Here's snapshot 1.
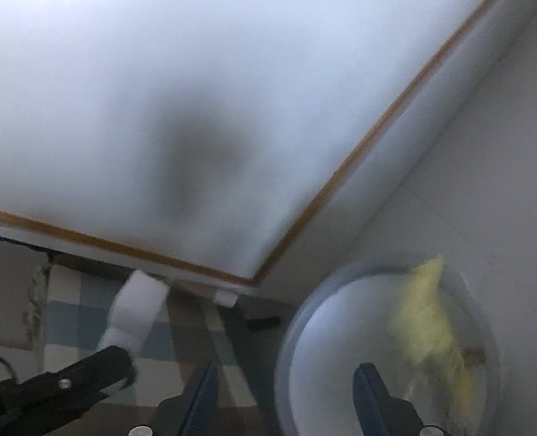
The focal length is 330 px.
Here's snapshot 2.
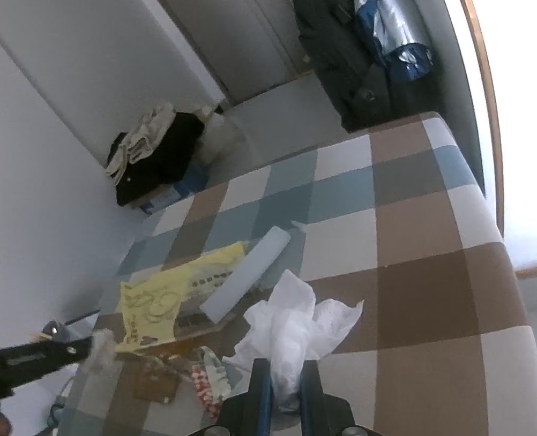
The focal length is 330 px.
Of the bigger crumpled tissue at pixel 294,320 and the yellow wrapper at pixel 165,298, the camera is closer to the bigger crumpled tissue.
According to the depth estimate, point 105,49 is 1578 millimetres from the camera.
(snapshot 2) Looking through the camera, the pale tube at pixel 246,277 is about 264 millimetres away.
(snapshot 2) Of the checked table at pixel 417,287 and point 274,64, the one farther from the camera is point 274,64.
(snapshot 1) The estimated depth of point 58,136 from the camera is 278 millimetres.
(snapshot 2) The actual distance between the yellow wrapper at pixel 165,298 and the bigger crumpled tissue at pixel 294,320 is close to 172 millimetres.
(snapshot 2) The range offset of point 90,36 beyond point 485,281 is 1320 millimetres.
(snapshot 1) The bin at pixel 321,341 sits 293 millimetres from the camera.
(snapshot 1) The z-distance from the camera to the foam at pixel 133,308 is 155 millimetres.
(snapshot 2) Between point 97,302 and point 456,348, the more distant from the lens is point 97,302.
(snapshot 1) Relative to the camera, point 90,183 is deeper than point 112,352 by 183 millimetres.
